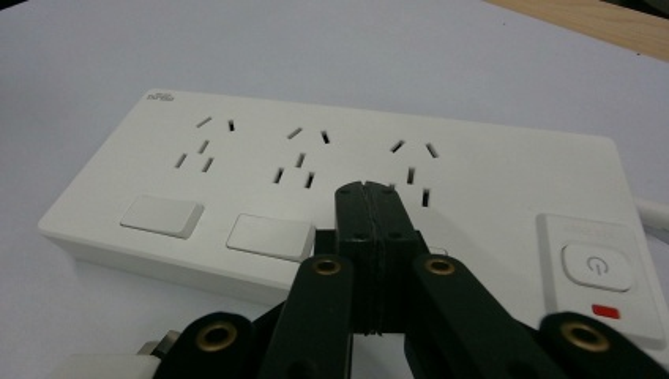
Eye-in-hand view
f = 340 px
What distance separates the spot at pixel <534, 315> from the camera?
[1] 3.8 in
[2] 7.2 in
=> 1
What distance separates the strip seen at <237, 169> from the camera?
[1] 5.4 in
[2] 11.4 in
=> 1
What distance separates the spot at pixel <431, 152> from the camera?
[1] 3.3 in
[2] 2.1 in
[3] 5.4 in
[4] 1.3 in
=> 3
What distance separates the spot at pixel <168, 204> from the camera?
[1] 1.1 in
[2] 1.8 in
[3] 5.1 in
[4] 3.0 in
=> 3
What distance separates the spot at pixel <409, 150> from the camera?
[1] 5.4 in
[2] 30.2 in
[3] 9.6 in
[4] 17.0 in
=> 1
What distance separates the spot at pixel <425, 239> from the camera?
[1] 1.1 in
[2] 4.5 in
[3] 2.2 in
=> 2
